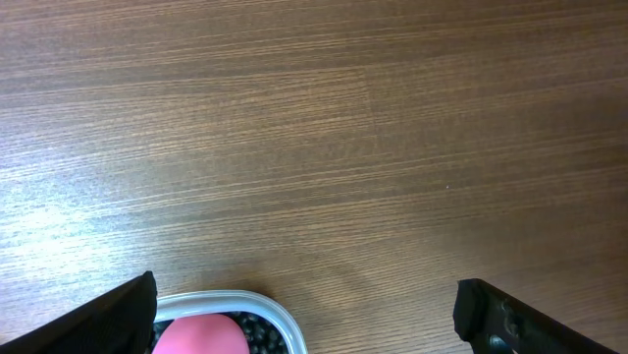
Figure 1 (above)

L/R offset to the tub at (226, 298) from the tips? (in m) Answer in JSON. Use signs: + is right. {"right_m": -0.054}
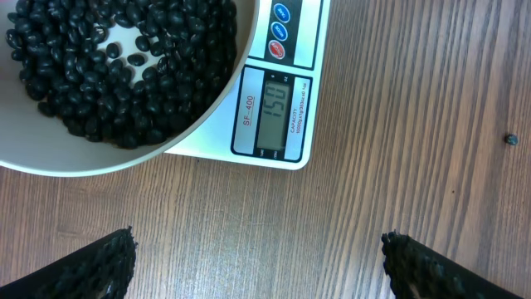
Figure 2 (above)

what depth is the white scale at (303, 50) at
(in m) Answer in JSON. {"value_m": 0.207}
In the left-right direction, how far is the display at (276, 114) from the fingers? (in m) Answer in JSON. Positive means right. {"right_m": 0.008}
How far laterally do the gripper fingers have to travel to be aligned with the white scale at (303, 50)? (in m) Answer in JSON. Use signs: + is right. {"right_m": 0.028}
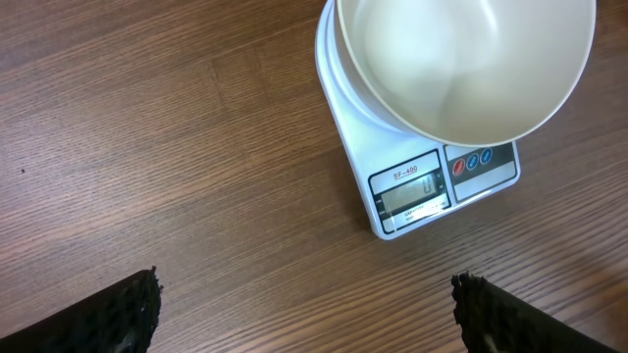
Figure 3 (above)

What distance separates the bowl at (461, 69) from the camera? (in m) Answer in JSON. {"value_m": 0.253}
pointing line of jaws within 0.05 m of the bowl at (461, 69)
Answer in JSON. {"value": false}
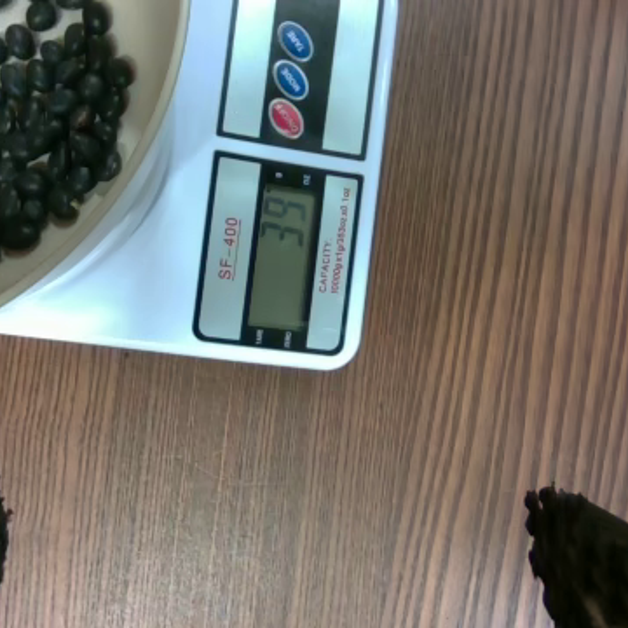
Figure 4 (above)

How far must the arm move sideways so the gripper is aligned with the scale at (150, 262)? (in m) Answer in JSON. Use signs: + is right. {"right_m": -0.045}
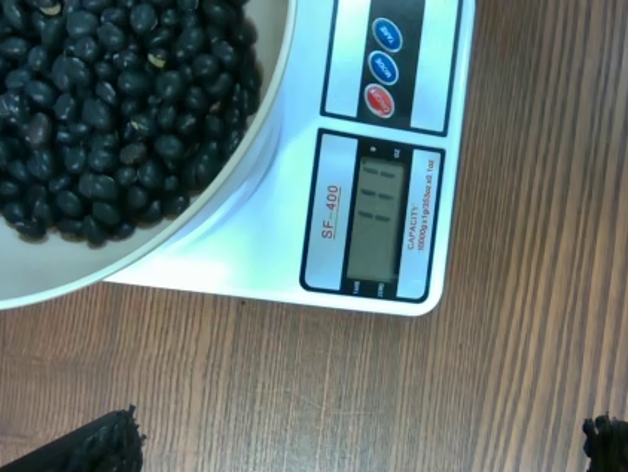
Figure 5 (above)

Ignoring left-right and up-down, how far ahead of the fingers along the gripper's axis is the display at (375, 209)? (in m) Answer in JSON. {"value_m": 0.124}
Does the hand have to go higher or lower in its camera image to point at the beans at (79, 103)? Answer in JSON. {"value": "up"}
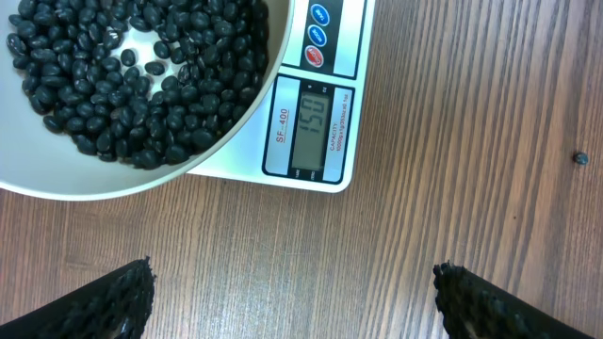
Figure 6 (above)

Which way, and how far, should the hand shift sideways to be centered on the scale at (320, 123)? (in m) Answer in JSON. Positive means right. {"right_m": 0.012}
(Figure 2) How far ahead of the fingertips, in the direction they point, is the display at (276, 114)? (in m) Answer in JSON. {"value_m": 0.125}
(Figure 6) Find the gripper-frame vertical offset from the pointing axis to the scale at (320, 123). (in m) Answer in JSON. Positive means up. {"up_m": 0.010}
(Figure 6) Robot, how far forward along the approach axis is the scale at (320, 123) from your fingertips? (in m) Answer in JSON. {"value_m": 0.128}
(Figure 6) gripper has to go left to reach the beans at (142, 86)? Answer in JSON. {"value": true}
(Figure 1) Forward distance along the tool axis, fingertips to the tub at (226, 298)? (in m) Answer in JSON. {"value_m": 0.077}
